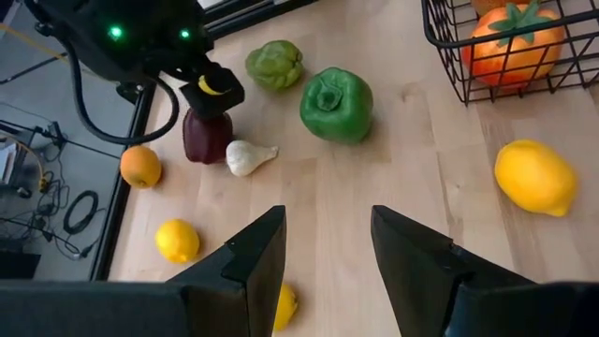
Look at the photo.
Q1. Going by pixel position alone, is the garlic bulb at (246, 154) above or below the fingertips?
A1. Above.

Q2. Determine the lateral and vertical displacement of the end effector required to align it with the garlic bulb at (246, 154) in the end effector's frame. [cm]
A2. 8.3 centimeters left; 5.8 centimeters down.

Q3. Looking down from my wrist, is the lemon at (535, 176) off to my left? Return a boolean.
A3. False

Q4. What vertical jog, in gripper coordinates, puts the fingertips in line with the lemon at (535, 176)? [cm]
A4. 3.0 centimeters down.

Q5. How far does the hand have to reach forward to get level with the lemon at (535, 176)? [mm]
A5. Around 129 millimeters.

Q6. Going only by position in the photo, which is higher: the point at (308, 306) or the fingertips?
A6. The fingertips.

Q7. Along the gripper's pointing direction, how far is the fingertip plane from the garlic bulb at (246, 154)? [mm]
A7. Around 280 millimeters.

